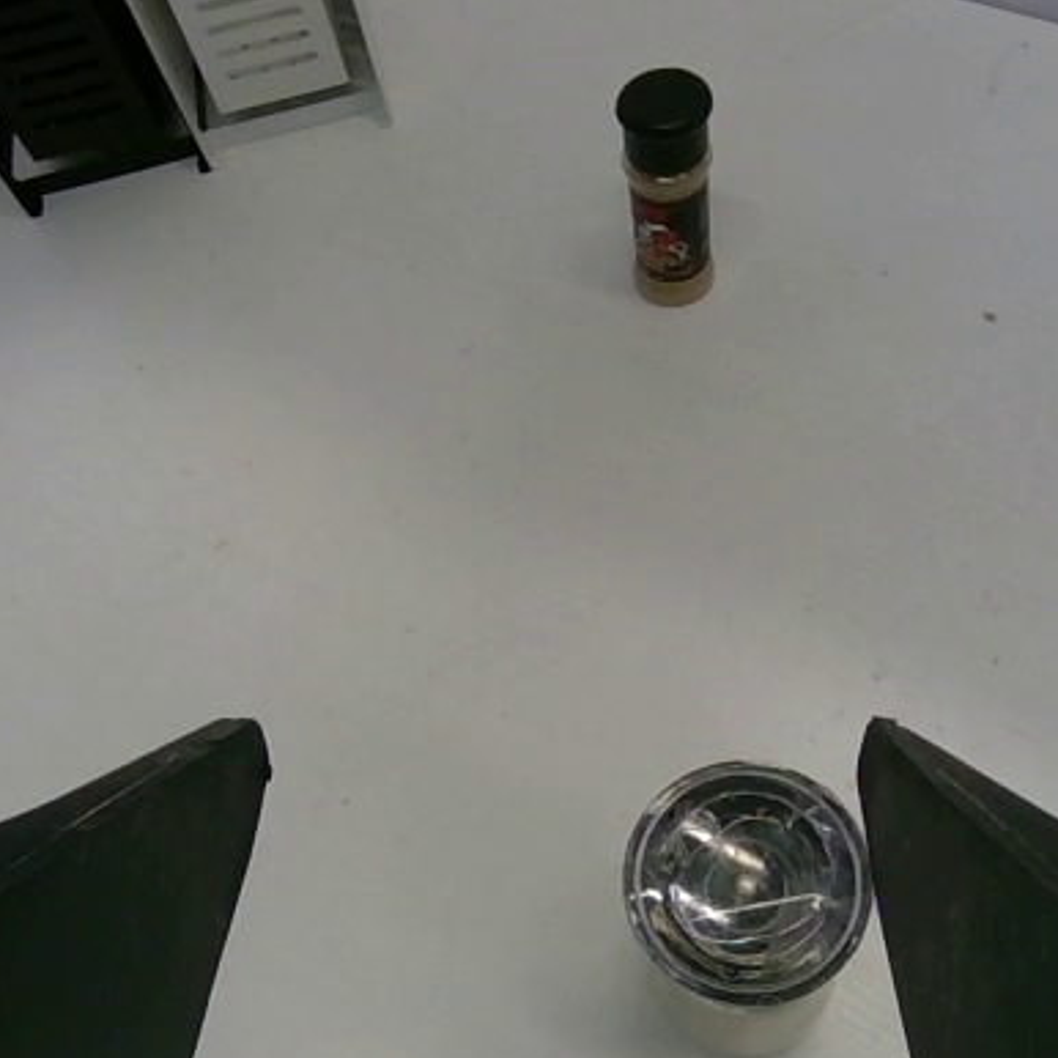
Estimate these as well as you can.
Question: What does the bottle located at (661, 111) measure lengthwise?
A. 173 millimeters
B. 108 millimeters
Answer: B.

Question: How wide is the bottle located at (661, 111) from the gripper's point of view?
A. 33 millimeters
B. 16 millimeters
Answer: A.

